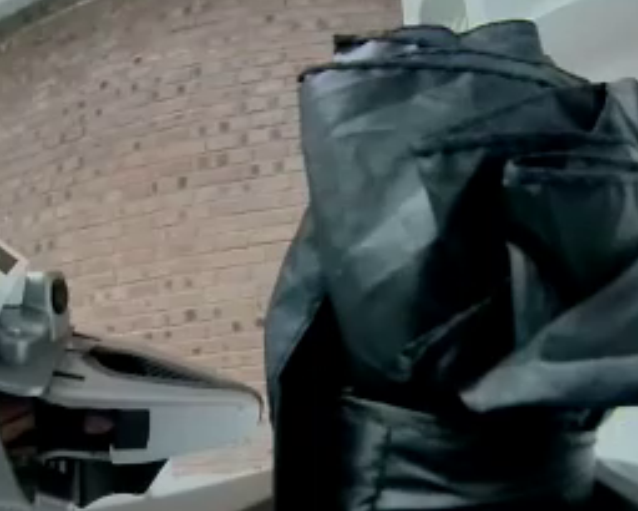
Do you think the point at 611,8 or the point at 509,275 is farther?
the point at 611,8

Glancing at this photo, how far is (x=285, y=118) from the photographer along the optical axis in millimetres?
1351

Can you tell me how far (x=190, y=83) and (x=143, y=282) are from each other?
2.391ft

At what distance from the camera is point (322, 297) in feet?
0.263

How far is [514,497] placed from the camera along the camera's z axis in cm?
5.8

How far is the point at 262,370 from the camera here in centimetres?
135.7

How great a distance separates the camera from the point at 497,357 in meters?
0.059

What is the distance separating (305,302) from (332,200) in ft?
0.074

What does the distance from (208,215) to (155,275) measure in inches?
11.47

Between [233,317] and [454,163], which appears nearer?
[454,163]

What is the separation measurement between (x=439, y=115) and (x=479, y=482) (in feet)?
0.232

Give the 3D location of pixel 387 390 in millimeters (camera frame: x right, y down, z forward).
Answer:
(12, 25, 68)

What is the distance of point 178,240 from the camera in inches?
55.89

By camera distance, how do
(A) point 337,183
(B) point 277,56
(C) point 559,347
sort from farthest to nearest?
(B) point 277,56 > (A) point 337,183 > (C) point 559,347

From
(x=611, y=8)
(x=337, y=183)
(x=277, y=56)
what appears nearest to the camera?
(x=337, y=183)

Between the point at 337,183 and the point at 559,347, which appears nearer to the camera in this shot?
the point at 559,347

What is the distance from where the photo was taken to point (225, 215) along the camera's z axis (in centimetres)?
138.6

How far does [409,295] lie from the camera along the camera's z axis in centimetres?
6.5

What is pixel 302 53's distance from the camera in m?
1.346

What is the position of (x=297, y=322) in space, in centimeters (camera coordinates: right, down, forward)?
(-0.5, 1.4, 8.3)

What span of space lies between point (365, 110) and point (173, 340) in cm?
149.2

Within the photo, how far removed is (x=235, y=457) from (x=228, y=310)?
0.561m

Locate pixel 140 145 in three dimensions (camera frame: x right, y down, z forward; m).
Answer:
(-0.676, -0.399, 1.457)
